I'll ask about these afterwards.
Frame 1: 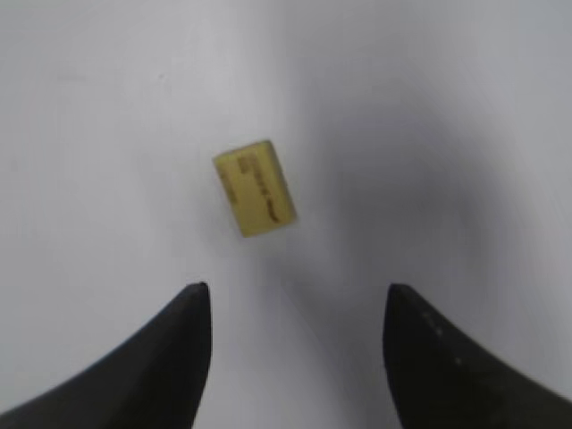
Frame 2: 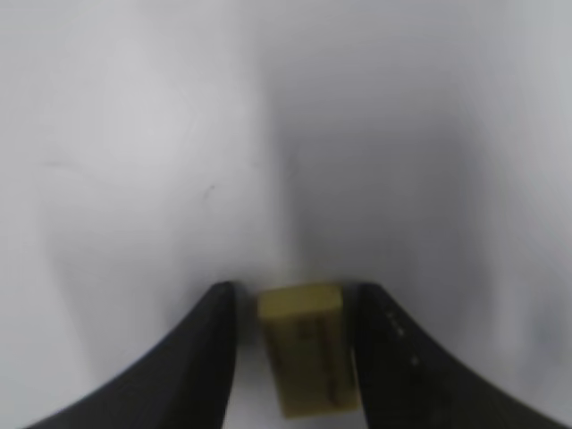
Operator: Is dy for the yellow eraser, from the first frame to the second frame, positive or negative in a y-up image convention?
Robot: negative
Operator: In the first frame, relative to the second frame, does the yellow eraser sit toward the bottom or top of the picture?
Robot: top
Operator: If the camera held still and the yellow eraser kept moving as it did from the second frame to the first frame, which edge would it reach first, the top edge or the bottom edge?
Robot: the top edge
